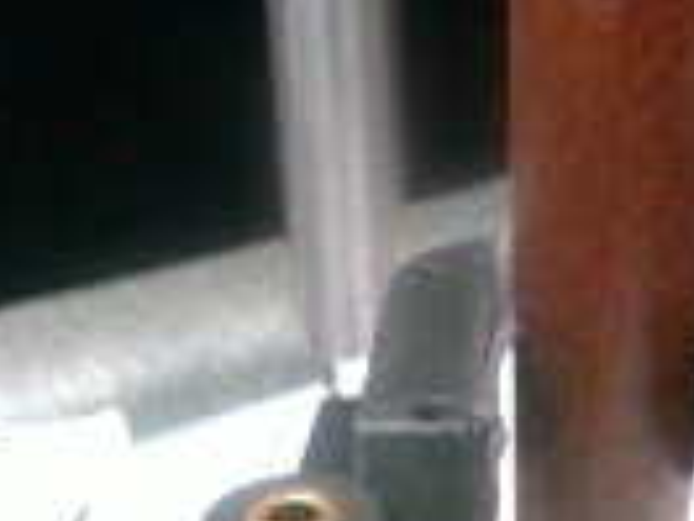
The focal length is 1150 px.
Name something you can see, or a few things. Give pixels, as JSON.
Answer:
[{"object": "handle", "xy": [649, 107]}]

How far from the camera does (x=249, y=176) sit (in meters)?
1.363

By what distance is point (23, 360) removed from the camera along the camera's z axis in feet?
4.839

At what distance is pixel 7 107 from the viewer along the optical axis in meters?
1.198

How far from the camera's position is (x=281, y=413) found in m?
0.548

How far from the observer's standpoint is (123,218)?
1.329 meters
